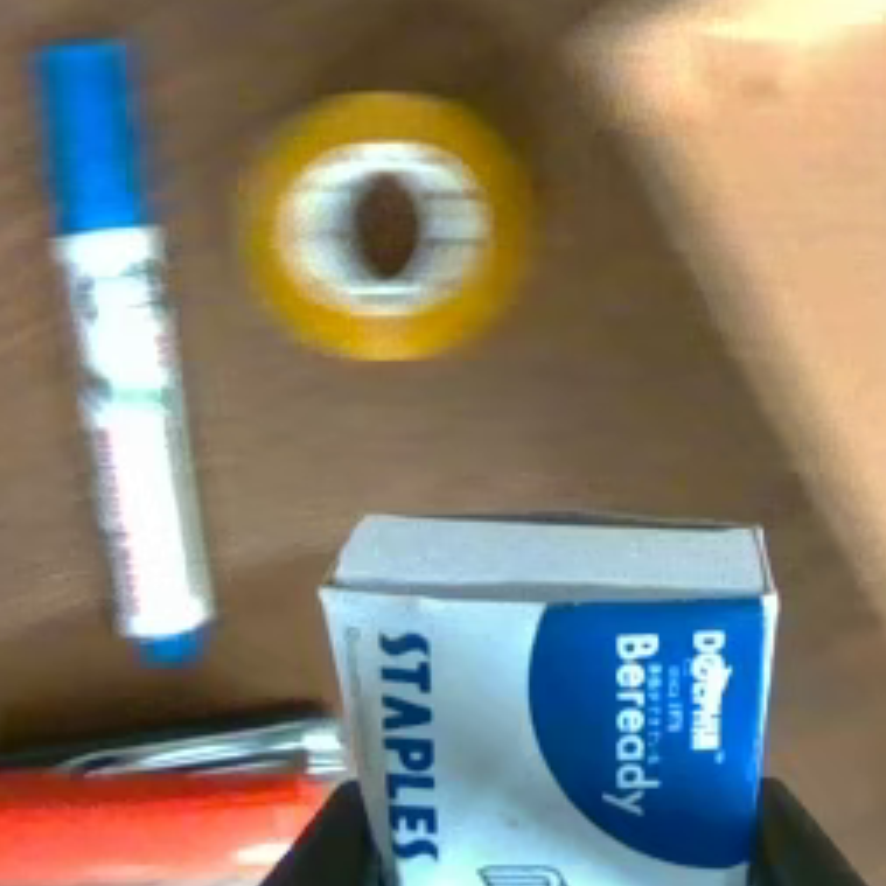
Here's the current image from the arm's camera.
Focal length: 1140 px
The blue-capped marker at pixel (103, 236) is roughly 2.0 centimetres across.
The true width of the blue cap at pixel (78, 64) is 1.8 centimetres.
As far as I can tell, the blue-capped marker at pixel (103, 236) is 23.9 centimetres from the camera.
The maximum extent of the blue cap at pixel (78, 64) is roughly 3.7 centimetres.
Based on the photo, the length of the blue-capped marker at pixel (103, 236) is estimated at 14.3 centimetres.
